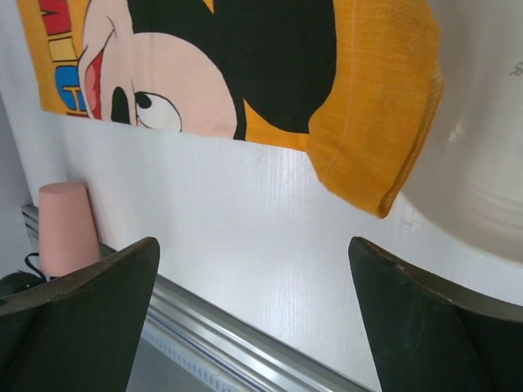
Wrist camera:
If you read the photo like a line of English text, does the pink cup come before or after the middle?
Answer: before
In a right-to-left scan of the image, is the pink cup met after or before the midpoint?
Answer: after
